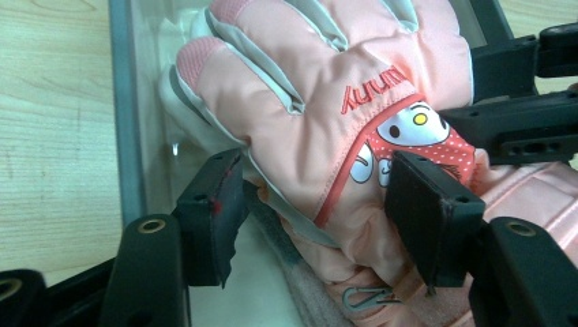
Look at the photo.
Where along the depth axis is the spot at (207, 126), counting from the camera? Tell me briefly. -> The spot at (207, 126) sits 10.5 cm from the camera.
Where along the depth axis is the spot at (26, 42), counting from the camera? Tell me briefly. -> The spot at (26, 42) sits 17.2 cm from the camera.
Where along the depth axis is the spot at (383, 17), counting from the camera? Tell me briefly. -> The spot at (383, 17) sits 9.7 cm from the camera.
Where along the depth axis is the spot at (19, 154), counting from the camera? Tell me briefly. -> The spot at (19, 154) sits 15.5 cm from the camera.
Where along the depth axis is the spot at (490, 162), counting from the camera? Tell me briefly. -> The spot at (490, 162) sits 9.6 cm from the camera.
